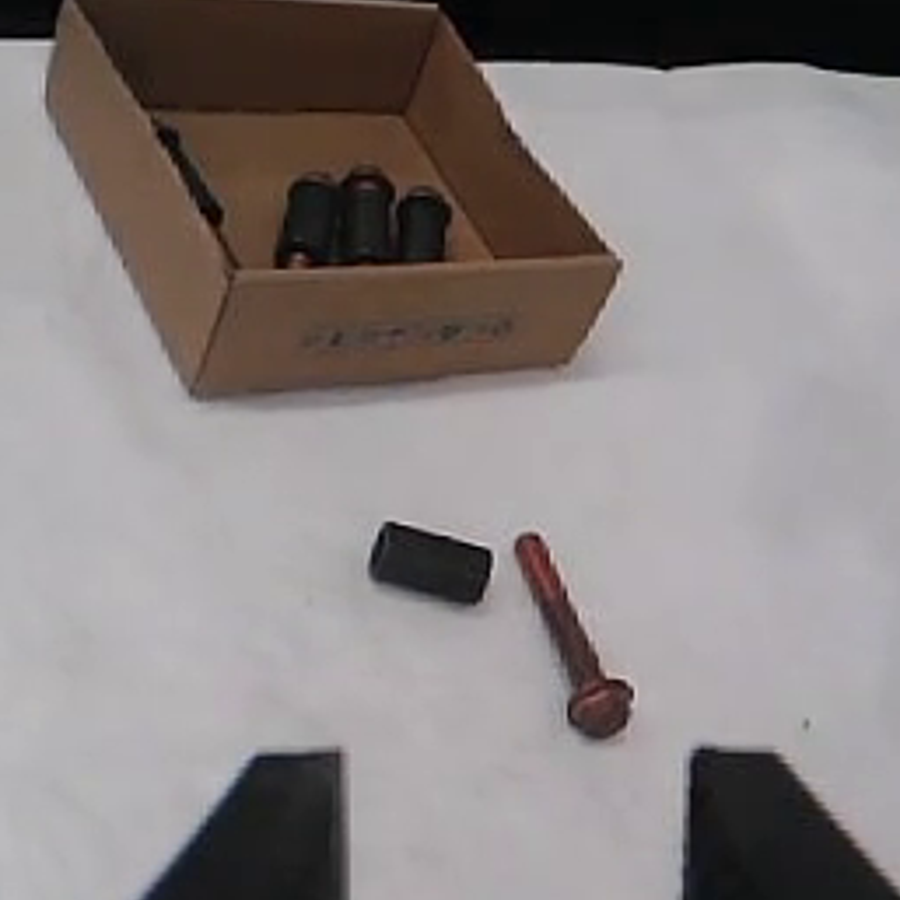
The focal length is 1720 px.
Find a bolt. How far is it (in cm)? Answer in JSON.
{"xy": [562, 632], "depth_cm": 50.3}
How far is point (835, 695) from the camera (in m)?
0.536
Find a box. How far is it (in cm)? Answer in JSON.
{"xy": [411, 320], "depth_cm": 54.2}
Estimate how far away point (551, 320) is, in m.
0.575
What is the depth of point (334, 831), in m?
0.107
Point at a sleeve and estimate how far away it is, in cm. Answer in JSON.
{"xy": [432, 565], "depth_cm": 49.6}
